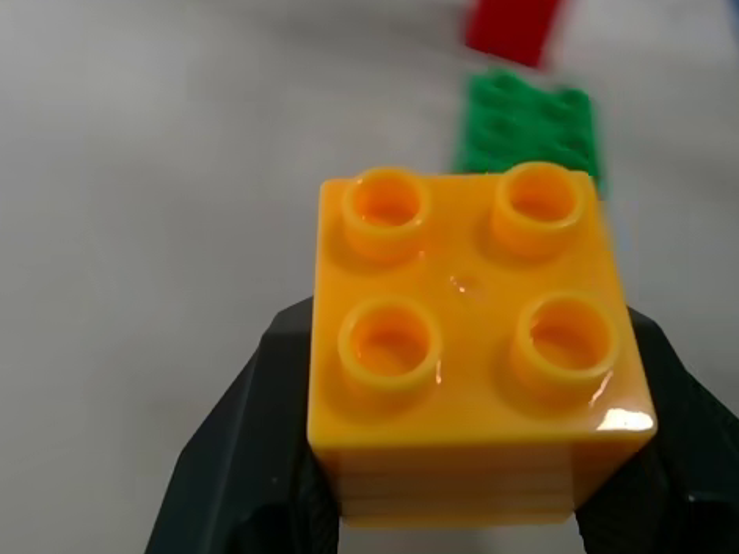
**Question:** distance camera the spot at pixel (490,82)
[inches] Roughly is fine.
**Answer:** Maybe 6 in.

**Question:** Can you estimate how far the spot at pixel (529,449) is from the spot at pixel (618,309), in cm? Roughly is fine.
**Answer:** Approximately 2 cm.

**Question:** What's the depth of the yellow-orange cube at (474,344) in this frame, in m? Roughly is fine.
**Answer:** Around 0.07 m.

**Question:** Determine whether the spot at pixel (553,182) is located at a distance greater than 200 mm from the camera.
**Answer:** Nope.

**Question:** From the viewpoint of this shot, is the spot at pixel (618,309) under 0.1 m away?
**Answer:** Yep.

